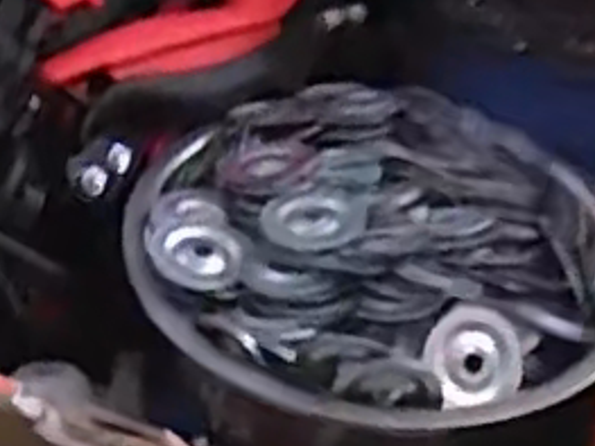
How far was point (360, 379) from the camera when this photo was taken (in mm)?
415

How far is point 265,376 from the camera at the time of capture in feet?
1.396

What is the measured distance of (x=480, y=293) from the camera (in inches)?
17.67

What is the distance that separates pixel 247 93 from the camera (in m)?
0.545

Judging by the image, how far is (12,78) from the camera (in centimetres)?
47.7

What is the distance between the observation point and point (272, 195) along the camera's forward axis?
46.8 centimetres

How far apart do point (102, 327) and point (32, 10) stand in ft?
0.406

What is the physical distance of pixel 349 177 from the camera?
18.96 inches

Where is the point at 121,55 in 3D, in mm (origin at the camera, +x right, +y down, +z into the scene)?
(-69, -65, 511)

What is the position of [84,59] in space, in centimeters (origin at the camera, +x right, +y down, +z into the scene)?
(-8.1, -6.2, 49.9)

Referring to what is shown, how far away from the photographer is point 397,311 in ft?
1.438

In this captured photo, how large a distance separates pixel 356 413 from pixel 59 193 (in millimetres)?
156

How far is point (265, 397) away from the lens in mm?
425

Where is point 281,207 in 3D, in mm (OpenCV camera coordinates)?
(-6, -6, 461)
